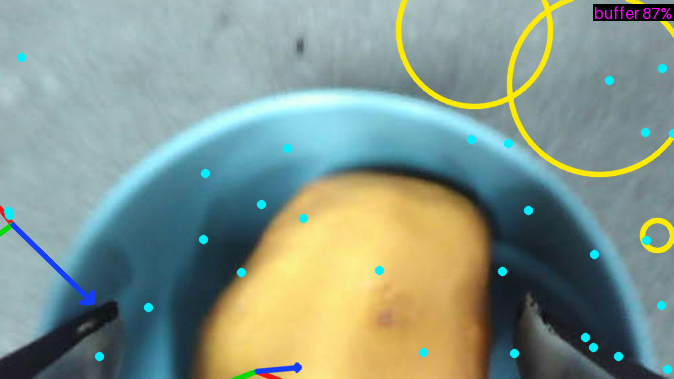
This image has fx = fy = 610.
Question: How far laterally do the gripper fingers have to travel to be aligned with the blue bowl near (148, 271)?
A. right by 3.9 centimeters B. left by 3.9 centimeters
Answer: B. left by 3.9 centimeters

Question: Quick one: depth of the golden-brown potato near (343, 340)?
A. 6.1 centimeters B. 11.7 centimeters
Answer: B. 11.7 centimeters

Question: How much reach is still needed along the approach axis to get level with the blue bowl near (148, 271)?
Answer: 1.0 centimeters.

